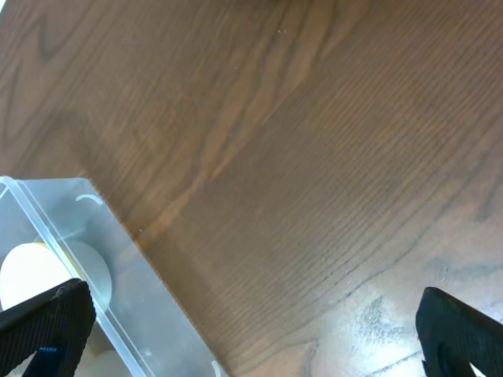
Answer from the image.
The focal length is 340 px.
tool tip to the container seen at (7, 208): 0.357 m
